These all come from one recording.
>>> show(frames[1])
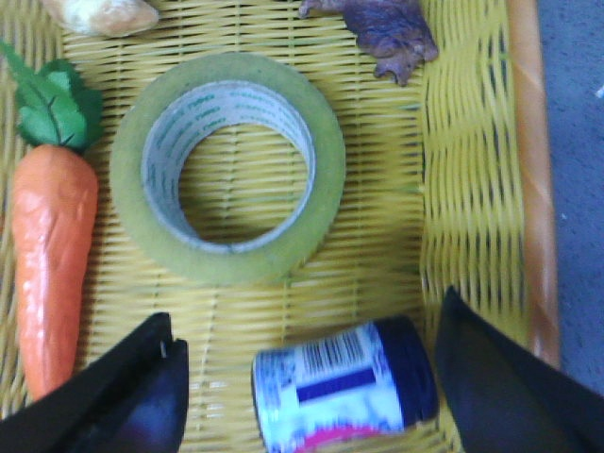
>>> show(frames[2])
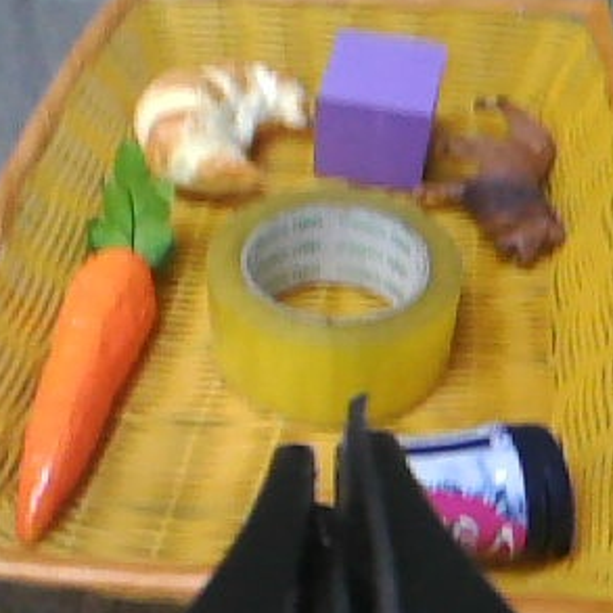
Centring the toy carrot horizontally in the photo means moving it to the right.
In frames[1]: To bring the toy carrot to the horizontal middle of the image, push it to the right.
